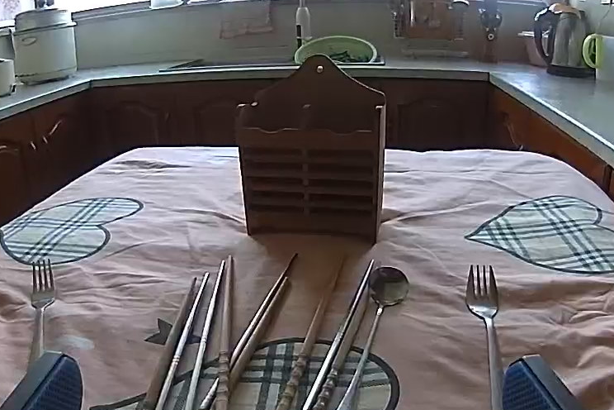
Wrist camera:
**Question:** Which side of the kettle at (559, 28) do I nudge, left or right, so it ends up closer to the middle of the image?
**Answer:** right

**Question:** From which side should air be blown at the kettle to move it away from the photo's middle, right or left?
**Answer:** left

